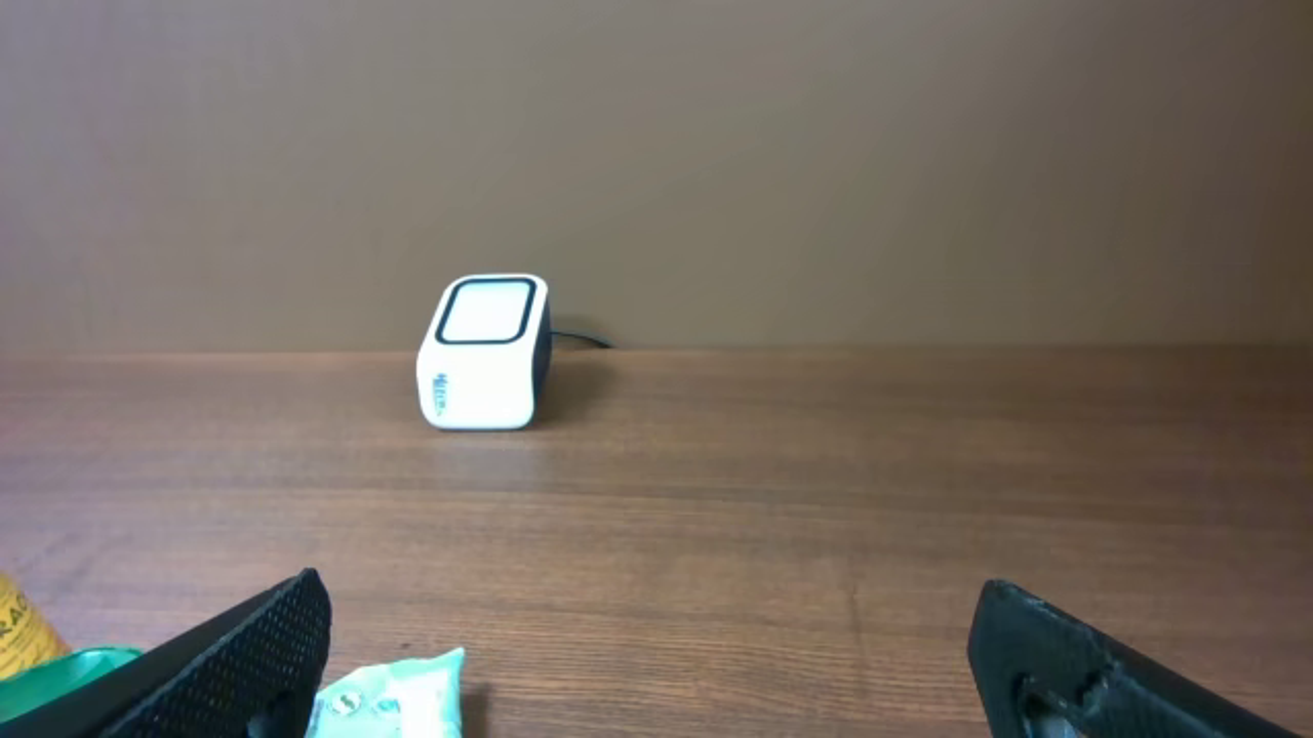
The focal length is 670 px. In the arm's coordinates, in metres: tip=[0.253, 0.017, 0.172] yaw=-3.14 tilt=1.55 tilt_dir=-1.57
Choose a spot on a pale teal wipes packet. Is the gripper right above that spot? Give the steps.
Pale teal wipes packet: at (394, 700)
Going straight down, the gripper lands: below the picture
Gap right in the picture ≈ -0.111 m
Gap up in the picture ≈ 0.112 m
Picture right, in the arm's axes = (cos(yaw), sin(yaw)) = (cos(-3.14), sin(-3.14)) = (-1.000, -0.002)
Picture up, in the arm's axes = (-sin(yaw), cos(yaw)) = (0.002, -1.000)
Move = gap right × picture right + gap up × picture up = -0.111 × (-1.000, -0.002) + 0.112 × (0.002, -1.000) = (0.111, -0.112) m
New position = tip + move = (0.253, 0.017) + (0.111, -0.112) = (0.364, -0.095) m
Distance to move = √(0.111² + (-0.112)²) = 0.158 m
Lined up (within 0.02 m)? 0.158 ≥ 0.02, so no
